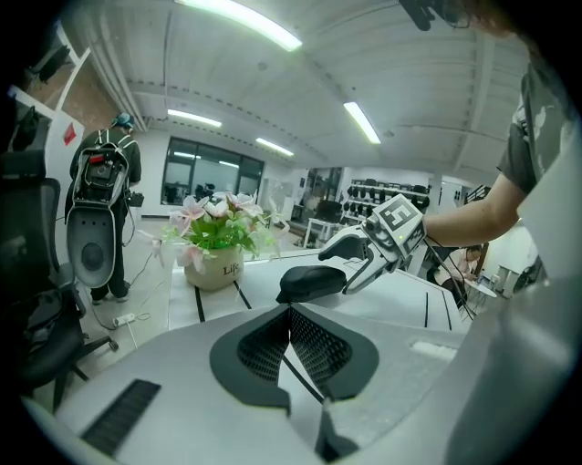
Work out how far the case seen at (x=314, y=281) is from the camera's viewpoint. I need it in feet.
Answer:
0.8
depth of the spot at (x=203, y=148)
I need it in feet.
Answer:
11.7
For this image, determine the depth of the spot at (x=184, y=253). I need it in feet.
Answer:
0.6
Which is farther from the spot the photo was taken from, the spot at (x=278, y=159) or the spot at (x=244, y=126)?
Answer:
spot at (x=278, y=159)
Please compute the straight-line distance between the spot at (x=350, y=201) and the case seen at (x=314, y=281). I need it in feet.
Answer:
11.8
